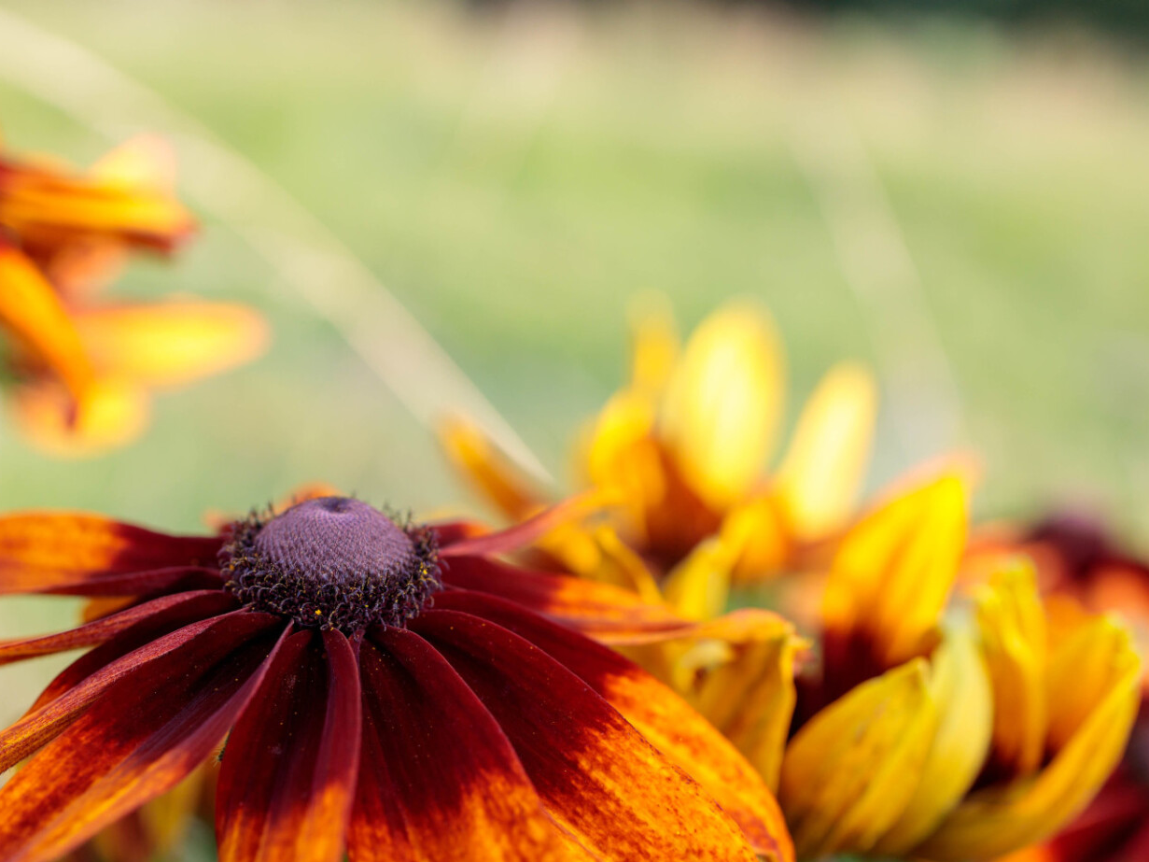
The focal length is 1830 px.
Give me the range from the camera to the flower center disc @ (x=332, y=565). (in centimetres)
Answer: 15.7 cm, roughly.
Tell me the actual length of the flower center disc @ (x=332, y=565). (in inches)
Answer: That's around 0.8 in.
